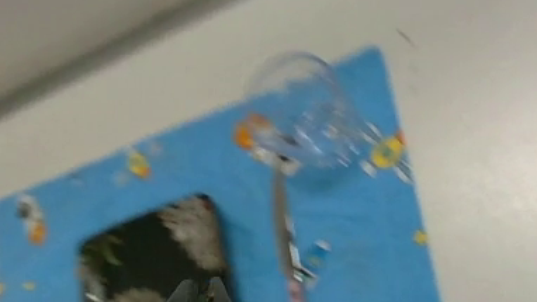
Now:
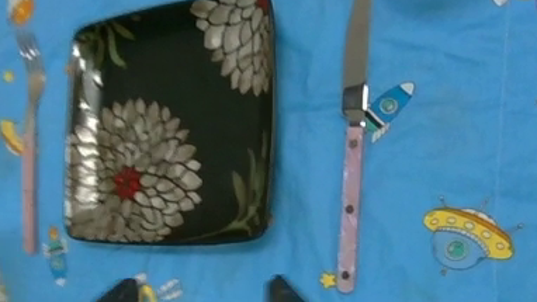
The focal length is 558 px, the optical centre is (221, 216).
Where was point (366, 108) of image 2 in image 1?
[299, 266]
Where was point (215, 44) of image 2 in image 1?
[180, 237]
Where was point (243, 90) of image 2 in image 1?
[208, 268]
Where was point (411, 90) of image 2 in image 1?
[326, 246]
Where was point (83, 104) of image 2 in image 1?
[93, 298]
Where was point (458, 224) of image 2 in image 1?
out of view
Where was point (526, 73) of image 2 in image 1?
[400, 220]
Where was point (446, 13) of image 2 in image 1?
[336, 187]
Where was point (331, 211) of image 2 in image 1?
out of view
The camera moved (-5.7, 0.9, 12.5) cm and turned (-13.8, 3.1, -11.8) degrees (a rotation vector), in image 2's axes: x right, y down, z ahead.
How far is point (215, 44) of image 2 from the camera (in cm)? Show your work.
In image 1: (180, 237)
Lens distortion: small
Without the rotation = (180, 237) rotated by (13.8, -3.1, 11.8) degrees = (159, 89)
Shift in x = 159 - 215 = -56 px
Pixels from centre = 159 - 221 = -62 px
Depth = (focal length * move right - pixels from centre * move ahead) / shift = (558 * (-5.7) - (-62) * 12.5) / (-56) = (-3180.6 - (-775)) / (-56) = -2405.6 / (-56) = 43.0 cm
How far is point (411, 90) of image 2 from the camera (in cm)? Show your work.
In image 1: (326, 246)
Lens distortion: small
Without the rotation = (326, 246) rotated by (13.8, -3.1, 11.8) degrees = (302, 130)
Shift in x = 302 - 411 = -109 px
Pixels from centre = 302 - 221 = 81 px
Depth = (focal length * move right - pixels from centre * move ahead) / shift = (558 * (-5.7) - 81 * 12.5) / (-109) = (-3180.6 - 1012.5) / (-109) = -4193.1 / (-109) = 38.5 cm
